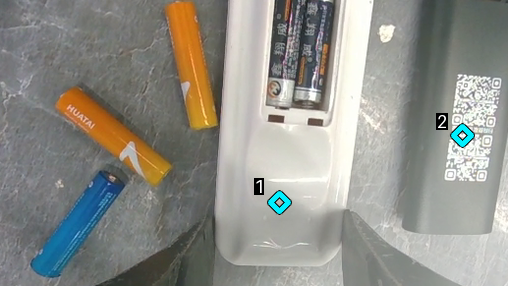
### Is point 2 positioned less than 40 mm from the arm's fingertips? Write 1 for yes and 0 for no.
0

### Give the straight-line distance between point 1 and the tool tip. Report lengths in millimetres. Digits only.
14

